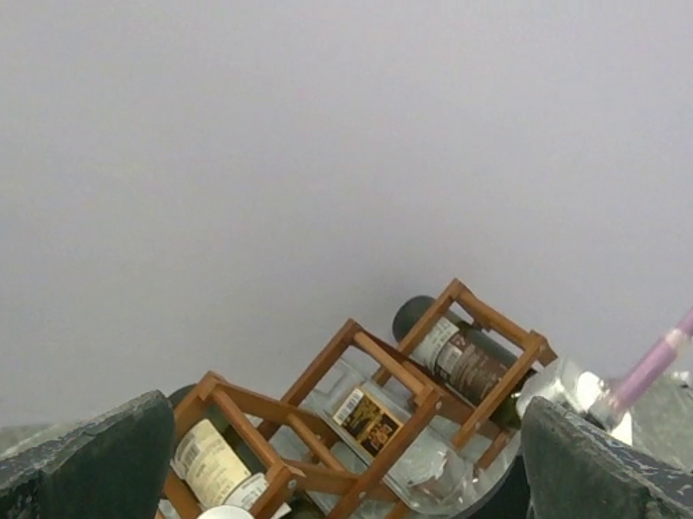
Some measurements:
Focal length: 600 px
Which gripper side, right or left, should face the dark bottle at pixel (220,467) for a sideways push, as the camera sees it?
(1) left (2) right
1

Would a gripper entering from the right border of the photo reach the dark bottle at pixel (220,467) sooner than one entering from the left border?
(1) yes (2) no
2

